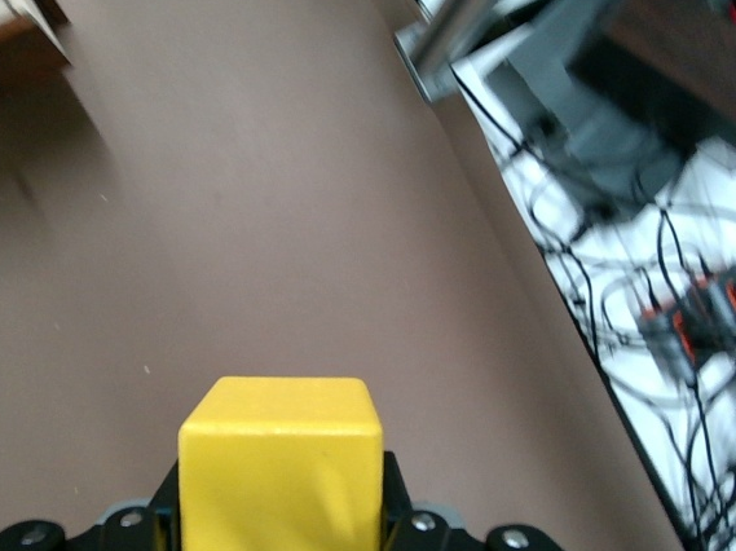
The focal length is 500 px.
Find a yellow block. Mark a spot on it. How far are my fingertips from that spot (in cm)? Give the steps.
Where the fingertips would meet: pixel (292, 477), depth ≈ 16.4 cm
Yellow block: pixel (280, 454), depth ≈ 11.9 cm
Ahead = object depth − fingertip depth = 11.9 − 16.4 = -4.5 cm
Right of the fingertips ≈ 0.0 cm
Down from the fingertips ≈ -2.2 cm
Distance = √(ahead² + right² + down²) = √((-4.5)² + 0.0² + (-2.2)²) = 5.0 cm
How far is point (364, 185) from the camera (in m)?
0.566
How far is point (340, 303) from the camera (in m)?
0.563
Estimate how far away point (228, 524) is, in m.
0.119
